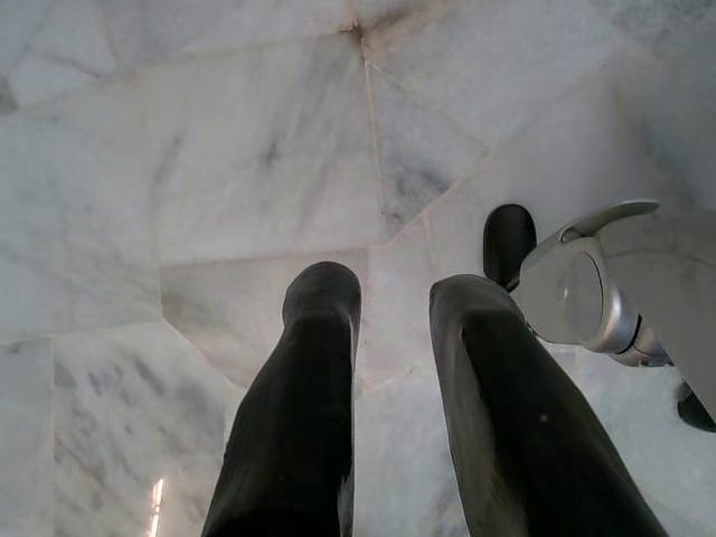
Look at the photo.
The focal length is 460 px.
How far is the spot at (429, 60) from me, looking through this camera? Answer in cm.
63.6 cm.
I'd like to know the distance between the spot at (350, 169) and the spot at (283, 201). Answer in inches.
4.4 in.
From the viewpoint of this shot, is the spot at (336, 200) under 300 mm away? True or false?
False.
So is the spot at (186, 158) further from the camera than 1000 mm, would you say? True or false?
False.
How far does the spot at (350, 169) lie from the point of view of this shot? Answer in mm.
662 mm.
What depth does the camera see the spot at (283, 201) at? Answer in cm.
68.2 cm.
